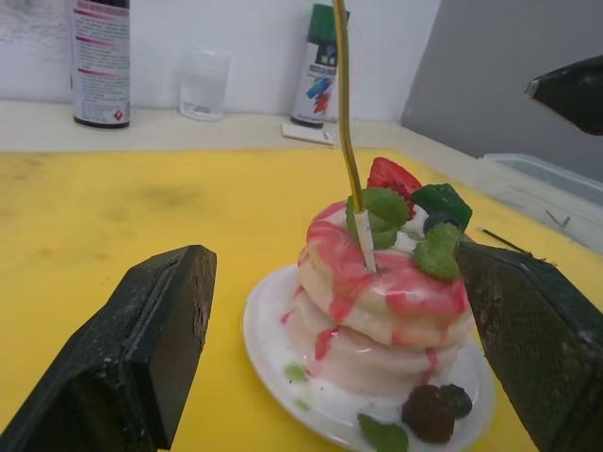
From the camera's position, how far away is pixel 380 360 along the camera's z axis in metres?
0.15

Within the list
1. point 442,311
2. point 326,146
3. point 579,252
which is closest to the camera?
point 442,311

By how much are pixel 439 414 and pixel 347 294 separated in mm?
61

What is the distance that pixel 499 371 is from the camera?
0.08m

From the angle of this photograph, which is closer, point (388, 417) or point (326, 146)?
point (388, 417)

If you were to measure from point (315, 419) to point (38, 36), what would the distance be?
53.5cm

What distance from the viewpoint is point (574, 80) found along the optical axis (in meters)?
0.14

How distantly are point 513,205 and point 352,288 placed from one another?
0.40 metres

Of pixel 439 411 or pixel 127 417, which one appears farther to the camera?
pixel 439 411

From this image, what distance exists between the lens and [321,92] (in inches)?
24.53

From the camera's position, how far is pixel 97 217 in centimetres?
24.5

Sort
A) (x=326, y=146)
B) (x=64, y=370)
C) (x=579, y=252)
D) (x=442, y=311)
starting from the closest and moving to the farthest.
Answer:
(x=64, y=370), (x=442, y=311), (x=579, y=252), (x=326, y=146)

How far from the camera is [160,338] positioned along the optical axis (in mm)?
60

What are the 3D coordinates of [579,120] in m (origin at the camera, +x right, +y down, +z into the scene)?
(0.107, -0.041, 0.146)

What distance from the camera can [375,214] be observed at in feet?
0.48

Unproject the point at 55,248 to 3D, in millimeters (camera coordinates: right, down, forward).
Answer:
(-144, 13, 208)

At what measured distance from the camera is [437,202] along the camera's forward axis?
158 mm

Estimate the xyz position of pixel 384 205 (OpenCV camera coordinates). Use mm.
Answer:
(30, -7, 145)

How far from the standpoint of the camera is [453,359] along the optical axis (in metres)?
0.16

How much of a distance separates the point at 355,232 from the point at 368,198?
0.01 meters

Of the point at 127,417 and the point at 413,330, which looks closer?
the point at 127,417

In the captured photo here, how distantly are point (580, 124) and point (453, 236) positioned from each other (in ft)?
0.23

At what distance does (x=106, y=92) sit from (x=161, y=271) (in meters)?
0.42
